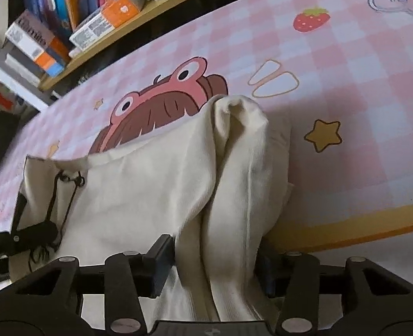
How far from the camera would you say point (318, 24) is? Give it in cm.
22.9 cm.

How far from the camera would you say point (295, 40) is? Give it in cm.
23.4 cm.

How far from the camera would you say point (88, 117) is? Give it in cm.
38.9 cm.

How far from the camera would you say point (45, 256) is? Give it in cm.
23.7 cm.

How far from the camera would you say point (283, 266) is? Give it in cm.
9.0 cm.

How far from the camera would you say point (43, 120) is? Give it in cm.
52.8 cm.

